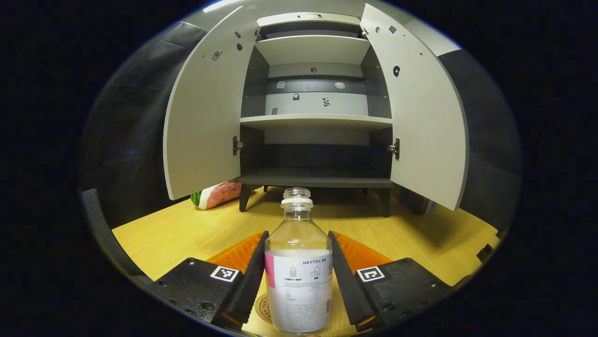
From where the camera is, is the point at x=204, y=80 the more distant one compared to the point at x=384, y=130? No
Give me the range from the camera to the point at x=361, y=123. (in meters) The camera is 0.377 metres from the point at x=361, y=123.
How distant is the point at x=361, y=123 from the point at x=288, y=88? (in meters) roughly 0.432 metres
